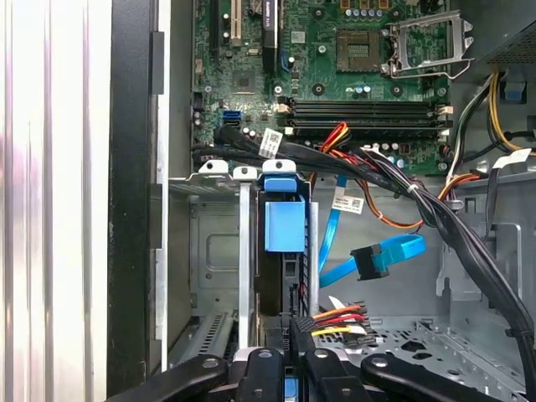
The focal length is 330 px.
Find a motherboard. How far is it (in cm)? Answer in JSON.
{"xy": [295, 67], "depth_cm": 31.8}
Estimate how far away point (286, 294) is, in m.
0.178
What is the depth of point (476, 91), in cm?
32.3
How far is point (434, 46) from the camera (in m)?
0.316
